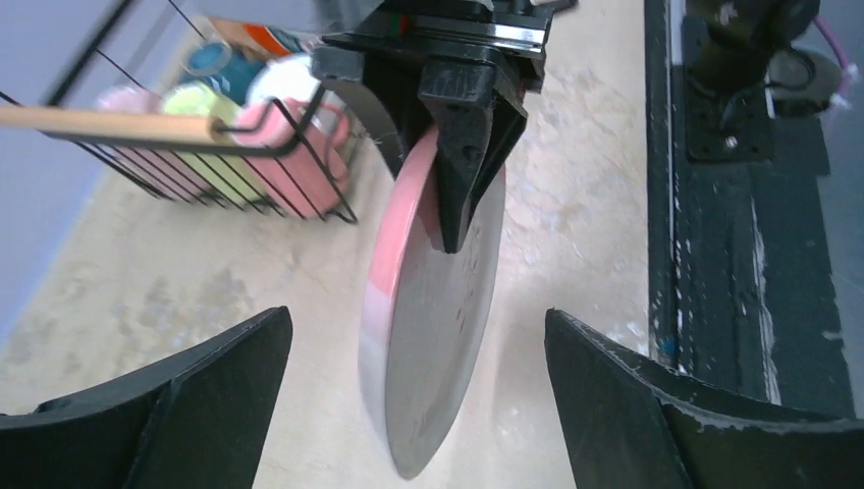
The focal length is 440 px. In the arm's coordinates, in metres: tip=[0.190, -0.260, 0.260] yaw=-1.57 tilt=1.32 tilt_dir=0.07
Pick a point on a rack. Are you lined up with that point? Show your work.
Rack: at (244, 170)
Where the gripper would land if it went straight down: (501, 411)
Gap right in the image ≈ -0.215 m
Gap up in the image ≈ 0.203 m
Image right, in the arm's axes = (cos(yaw), sin(yaw)) = (cos(-1.57), sin(-1.57)) = (0.001, -1.000)
Image up, in the arm's axes = (-sin(yaw), cos(yaw)) = (1.000, 0.001)
Move = gap right · image right + gap up · image up = -0.215 · (0.001, -1.000) + 0.203 · (1.000, 0.001) = (0.203, 0.215) m
Goal = tip + move = (0.190, -0.260) + (0.203, 0.215) = (0.393, -0.045) m
Length of the move = √(0.203² + 0.215²) = 0.296 m
Lined up (within 0.02 m)? 0.296 ≥ 0.02, so no
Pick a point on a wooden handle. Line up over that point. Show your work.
Wooden handle: at (187, 129)
Where the gripper would land if it went straight down: (501, 411)
Gap right in the image ≈ -0.186 m
Gap up in the image ≈ 0.166 m
Image right, in the arm's axes = (cos(yaw), sin(yaw)) = (cos(-1.57), sin(-1.57)) = (0.001, -1.000)
Image up, in the arm's axes = (-sin(yaw), cos(yaw)) = (1.000, 0.001)
Move = gap right · image right + gap up · image up = -0.186 · (0.001, -1.000) + 0.166 · (1.000, 0.001) = (0.166, 0.186) m
Goal = tip + move = (0.190, -0.260) + (0.166, 0.186) = (0.356, -0.074) m
Length of the move = √(0.166² + 0.186²) = 0.249 m
Lined up before the move (within 0.02 m)? 0.249 ≥ 0.02, so no
